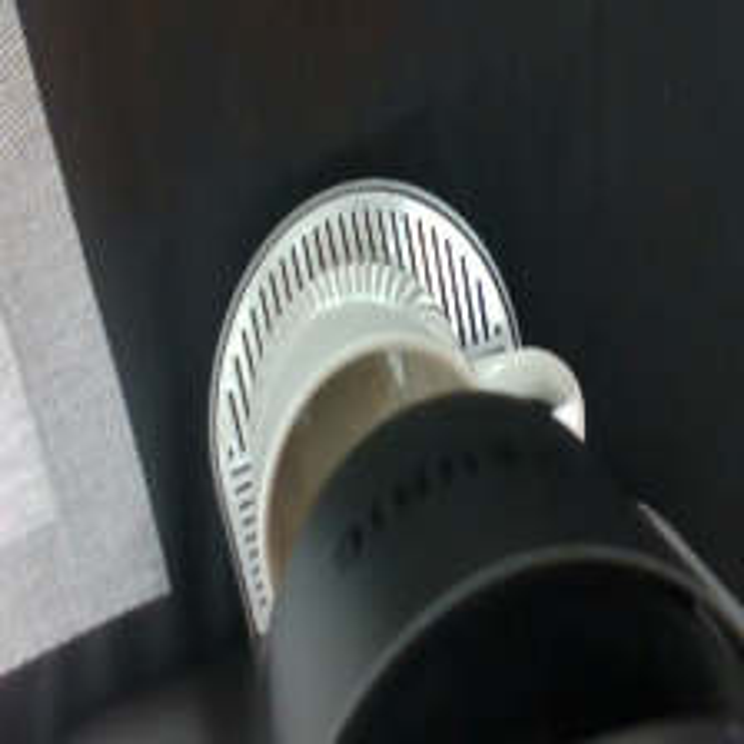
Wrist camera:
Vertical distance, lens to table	387 mm
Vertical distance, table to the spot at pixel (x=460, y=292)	22 mm
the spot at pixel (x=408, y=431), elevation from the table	209 mm
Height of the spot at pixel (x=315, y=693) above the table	244 mm
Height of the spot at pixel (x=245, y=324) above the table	24 mm
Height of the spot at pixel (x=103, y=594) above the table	0 mm
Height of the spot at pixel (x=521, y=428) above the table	218 mm
